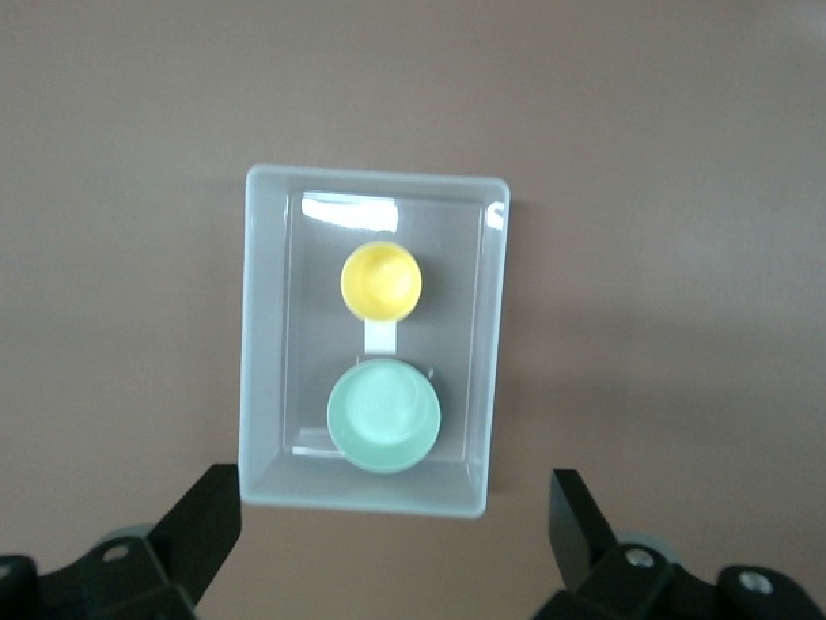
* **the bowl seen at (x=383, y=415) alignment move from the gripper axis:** Left by 0.04 m and down by 0.11 m
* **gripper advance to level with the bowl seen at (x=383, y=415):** 0.43 m
